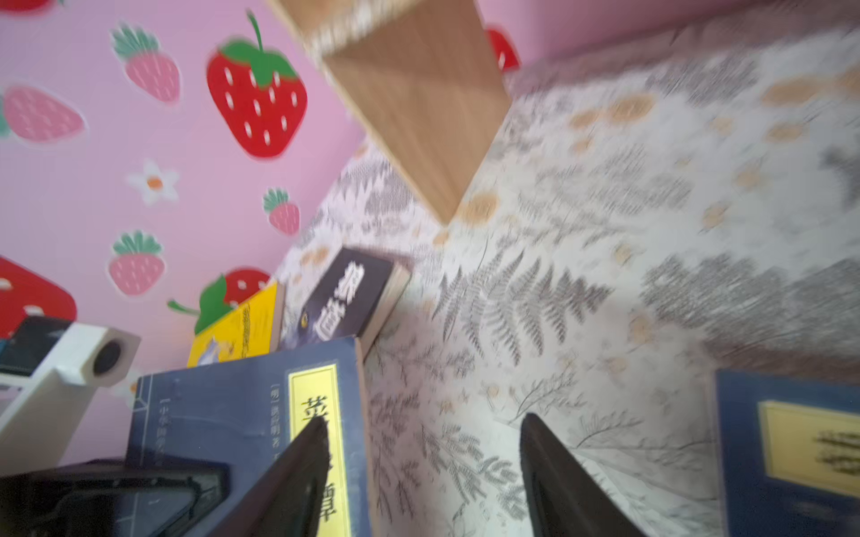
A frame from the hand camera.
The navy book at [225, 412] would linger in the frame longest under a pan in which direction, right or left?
left

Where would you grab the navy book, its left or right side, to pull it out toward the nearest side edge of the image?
left

